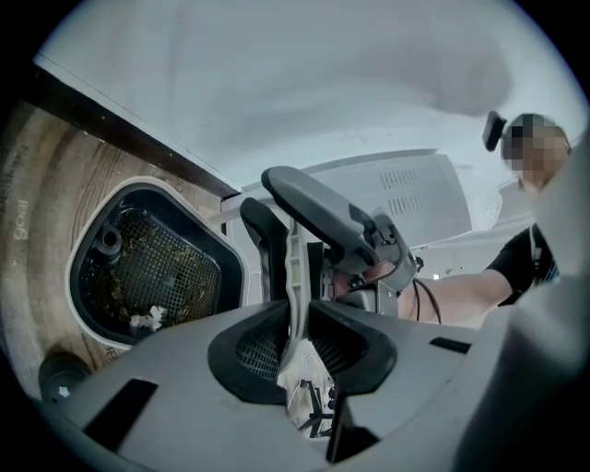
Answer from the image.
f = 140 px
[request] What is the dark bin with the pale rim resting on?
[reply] It is resting on the wood-look floor.
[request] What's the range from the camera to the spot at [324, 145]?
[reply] Close to 0.314 m.
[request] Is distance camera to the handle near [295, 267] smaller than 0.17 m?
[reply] Yes.
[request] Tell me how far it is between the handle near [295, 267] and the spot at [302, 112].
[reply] It's about 0.284 m.
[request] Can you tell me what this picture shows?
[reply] A wide, round-edged view past a grey gripper shows a dark bin with a pale rim and bits of debris inside on a wood-look floor, with a person in dark clothing reaching in from the right.
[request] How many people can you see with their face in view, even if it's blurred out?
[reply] There is one person, with their face pixelated.
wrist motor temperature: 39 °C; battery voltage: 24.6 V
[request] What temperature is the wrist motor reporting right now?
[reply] The wrist motor is reporting 39 °C.
